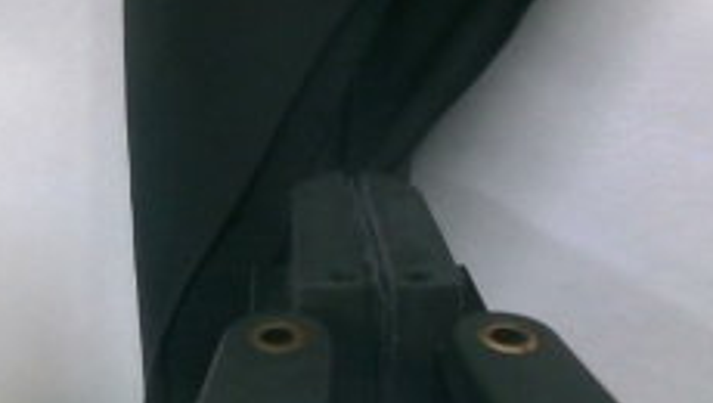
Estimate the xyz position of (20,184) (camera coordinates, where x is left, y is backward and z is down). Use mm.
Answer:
(82, -156, -4)

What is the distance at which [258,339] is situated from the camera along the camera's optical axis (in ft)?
0.233

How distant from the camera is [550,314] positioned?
0.424 feet

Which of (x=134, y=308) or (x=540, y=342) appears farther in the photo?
(x=134, y=308)

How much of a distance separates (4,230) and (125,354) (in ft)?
0.164

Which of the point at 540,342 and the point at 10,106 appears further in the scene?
the point at 10,106

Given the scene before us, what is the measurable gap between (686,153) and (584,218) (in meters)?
0.025

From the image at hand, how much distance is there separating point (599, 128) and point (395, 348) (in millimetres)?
88

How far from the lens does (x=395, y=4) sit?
0.160 m

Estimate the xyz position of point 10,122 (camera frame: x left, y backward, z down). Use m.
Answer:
(0.089, -0.165, -0.020)

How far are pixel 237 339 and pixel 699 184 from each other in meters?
0.105

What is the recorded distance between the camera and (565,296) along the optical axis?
0.428 feet

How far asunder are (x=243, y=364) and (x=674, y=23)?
133mm

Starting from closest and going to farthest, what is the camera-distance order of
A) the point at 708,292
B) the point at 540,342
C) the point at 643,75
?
the point at 540,342
the point at 708,292
the point at 643,75

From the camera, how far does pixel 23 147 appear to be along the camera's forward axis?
161 millimetres

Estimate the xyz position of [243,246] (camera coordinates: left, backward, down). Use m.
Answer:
(0.022, -0.128, 0.009)

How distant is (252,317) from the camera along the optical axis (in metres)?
0.074

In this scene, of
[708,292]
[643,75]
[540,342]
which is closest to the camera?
[540,342]

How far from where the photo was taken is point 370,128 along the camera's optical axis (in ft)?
0.465

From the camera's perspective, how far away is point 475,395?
0.065m

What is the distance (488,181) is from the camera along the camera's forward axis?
14.3 centimetres

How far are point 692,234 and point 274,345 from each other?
0.095 metres

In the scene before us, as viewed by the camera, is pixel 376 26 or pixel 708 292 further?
pixel 376 26
